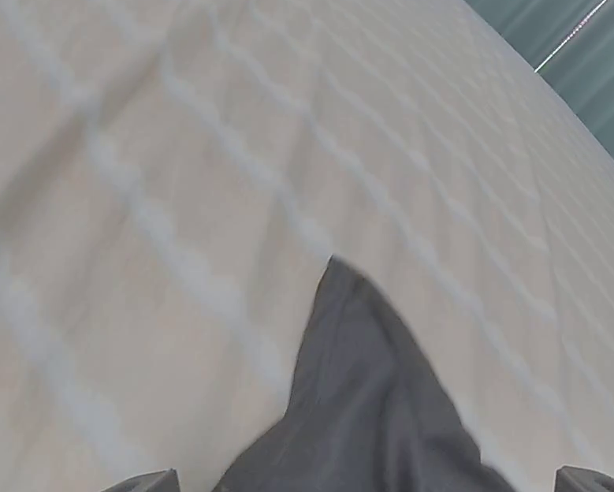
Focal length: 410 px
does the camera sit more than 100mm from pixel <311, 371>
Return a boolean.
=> True
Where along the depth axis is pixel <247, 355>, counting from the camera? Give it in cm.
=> About 18.3cm
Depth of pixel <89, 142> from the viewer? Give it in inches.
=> About 8.2in
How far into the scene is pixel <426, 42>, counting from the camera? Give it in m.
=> About 0.569m
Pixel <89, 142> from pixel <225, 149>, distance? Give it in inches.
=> About 3.1in
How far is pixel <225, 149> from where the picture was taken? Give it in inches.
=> About 9.9in
